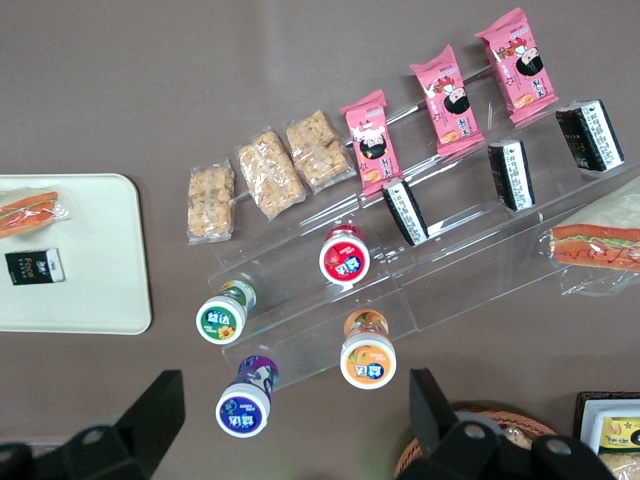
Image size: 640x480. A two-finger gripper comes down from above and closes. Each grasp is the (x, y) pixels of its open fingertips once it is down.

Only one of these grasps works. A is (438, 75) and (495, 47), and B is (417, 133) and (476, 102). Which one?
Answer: B

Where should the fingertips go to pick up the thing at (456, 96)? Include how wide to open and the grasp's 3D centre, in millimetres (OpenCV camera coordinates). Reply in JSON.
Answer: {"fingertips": [[414, 116], [469, 90]], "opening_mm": 76, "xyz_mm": [153, -179, 499]}

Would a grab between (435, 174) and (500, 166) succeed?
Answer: No

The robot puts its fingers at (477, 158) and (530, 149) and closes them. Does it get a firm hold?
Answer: Yes

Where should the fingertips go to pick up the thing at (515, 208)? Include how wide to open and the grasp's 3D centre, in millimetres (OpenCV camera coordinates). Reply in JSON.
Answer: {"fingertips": [[485, 190], [532, 167]], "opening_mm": 57, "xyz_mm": [211, -71, 439]}

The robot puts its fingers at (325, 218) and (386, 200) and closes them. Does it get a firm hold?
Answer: No

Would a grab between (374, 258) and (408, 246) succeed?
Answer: No

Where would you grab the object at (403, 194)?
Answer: [[384, 220], [424, 201]]

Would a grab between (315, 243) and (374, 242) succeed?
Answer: Yes

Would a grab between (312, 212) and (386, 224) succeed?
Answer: No

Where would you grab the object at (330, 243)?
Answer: [[313, 250], [377, 258]]

